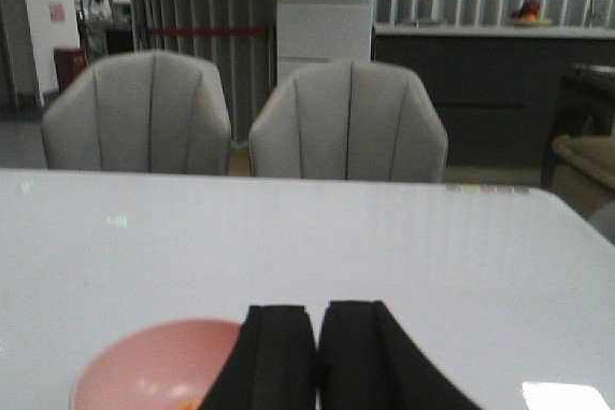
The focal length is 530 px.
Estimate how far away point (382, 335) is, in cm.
10.4
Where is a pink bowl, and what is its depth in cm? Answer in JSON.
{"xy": [170, 362], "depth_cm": 39.6}
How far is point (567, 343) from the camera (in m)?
0.490
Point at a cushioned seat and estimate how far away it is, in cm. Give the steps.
Location: (146, 111)
Endpoints: (50, 108), (227, 113)
Apparent size = sqrt((227 - 50)**2 + (113 - 108)**2) = 177 px
Actual size ~ 43.9 cm
Distance from the camera = focal length * actual size / apparent size = 530 * 43.9 / 177 = 131.5 cm
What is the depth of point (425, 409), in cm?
8.0
